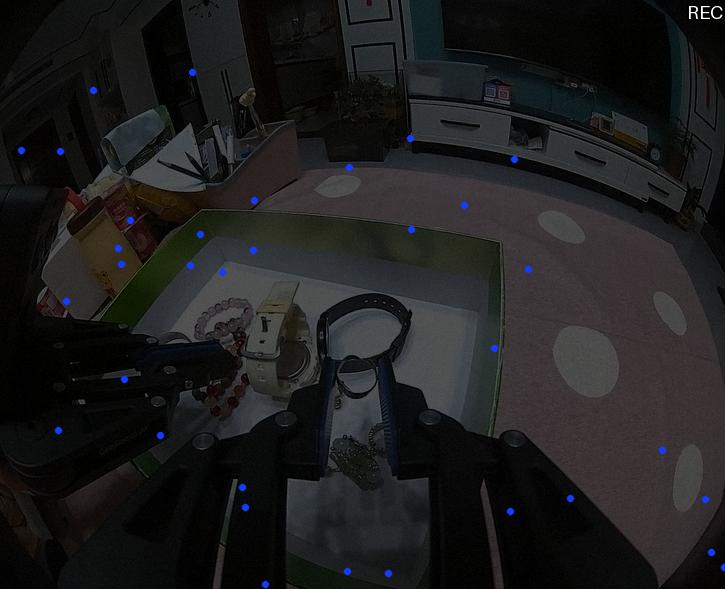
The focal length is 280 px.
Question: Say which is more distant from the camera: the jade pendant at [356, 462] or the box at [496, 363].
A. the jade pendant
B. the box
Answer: A

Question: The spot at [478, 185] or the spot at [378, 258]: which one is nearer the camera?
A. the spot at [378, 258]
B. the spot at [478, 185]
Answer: A

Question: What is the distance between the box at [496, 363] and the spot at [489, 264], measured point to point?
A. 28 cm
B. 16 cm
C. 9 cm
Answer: C

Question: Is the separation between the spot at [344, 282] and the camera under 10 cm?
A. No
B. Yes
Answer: A

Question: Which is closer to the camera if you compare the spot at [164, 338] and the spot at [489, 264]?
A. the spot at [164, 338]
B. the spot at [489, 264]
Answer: B

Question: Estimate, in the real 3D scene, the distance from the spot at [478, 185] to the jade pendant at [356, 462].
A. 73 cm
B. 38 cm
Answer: B

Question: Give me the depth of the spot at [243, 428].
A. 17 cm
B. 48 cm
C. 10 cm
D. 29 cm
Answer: A

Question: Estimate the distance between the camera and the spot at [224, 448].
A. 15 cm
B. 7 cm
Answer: B

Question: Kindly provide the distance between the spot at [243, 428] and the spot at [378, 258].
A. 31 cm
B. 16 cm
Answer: B

